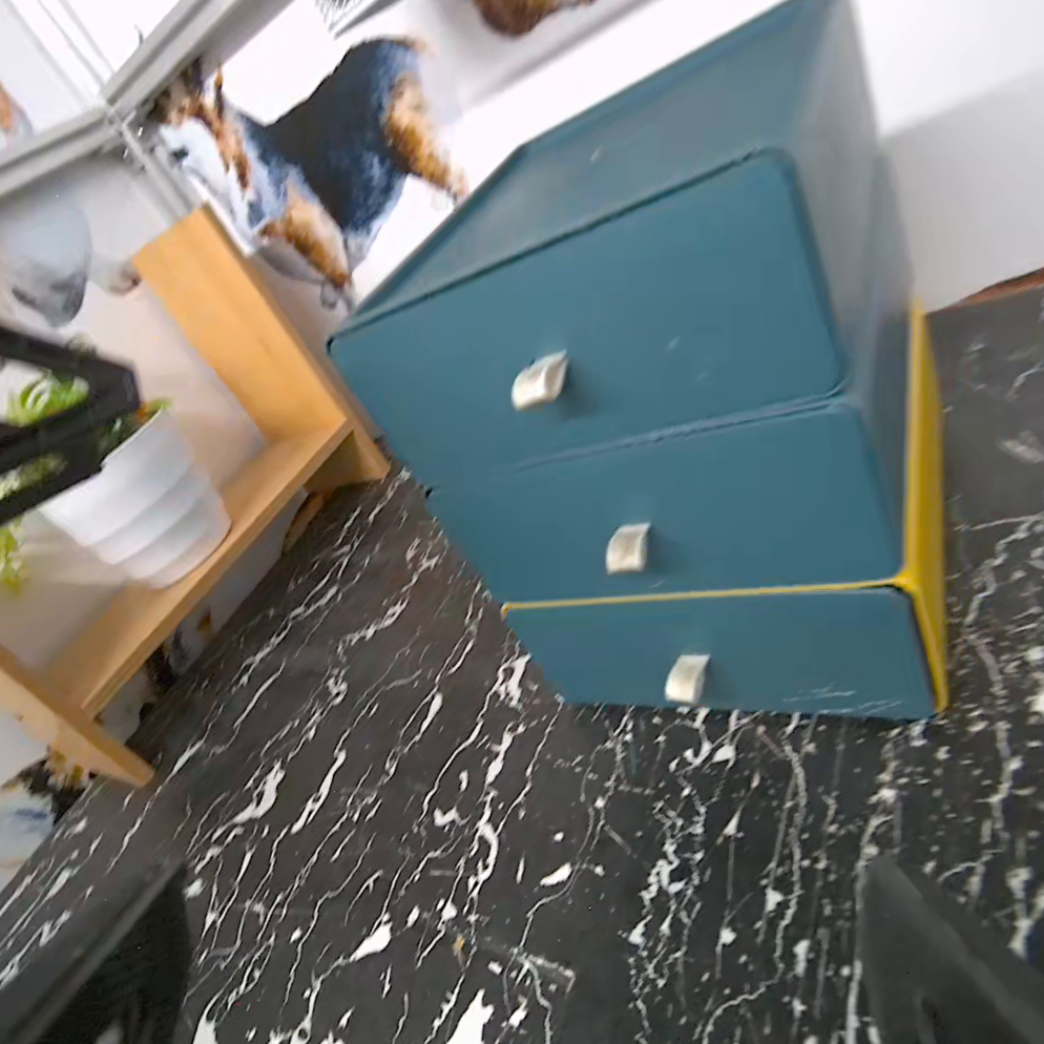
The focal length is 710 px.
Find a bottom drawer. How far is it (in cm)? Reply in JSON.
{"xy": [799, 653], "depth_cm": 28.8}
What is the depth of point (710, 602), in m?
0.29
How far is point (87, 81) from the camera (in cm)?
71.3
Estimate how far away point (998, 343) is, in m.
0.43
